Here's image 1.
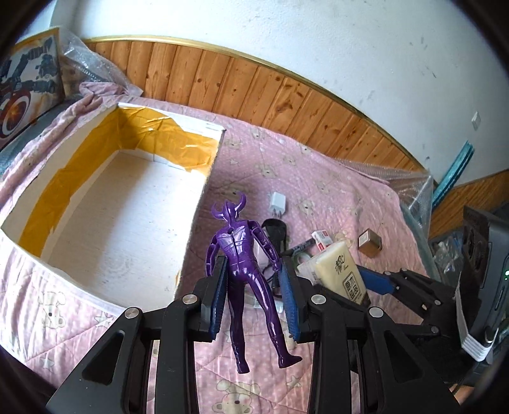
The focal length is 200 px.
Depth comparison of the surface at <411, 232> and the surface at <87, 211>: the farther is the surface at <411, 232>.
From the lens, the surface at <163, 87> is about 528 mm away.
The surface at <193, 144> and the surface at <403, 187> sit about 982 mm from each other.
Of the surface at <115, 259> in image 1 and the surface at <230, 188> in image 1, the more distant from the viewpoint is the surface at <230, 188> in image 1.
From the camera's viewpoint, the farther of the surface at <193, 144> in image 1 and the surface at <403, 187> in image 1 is the surface at <403, 187> in image 1.
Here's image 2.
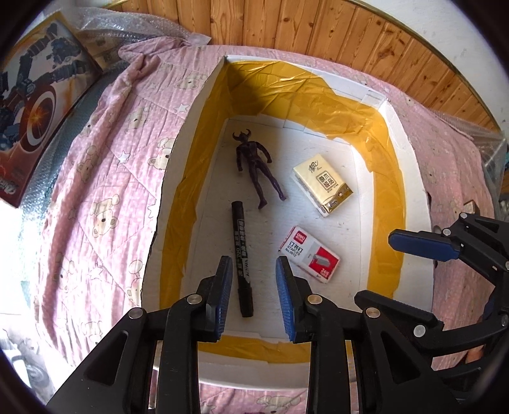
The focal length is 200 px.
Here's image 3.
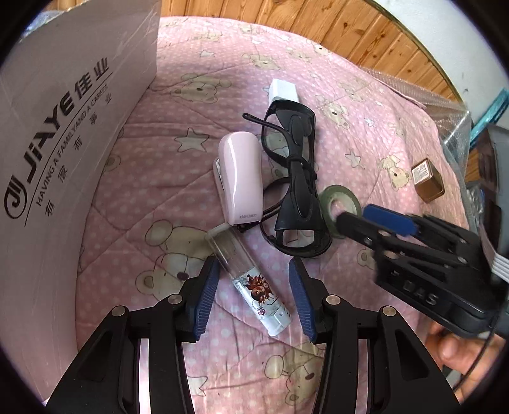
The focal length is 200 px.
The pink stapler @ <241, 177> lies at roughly 110 mm from the camera.
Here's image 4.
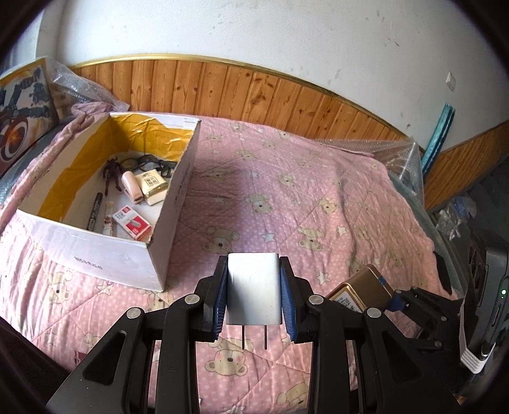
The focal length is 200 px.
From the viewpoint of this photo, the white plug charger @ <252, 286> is 105 mm away.
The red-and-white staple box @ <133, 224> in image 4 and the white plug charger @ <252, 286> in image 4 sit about 257 mm from each other.
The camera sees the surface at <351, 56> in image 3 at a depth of 376 mm.
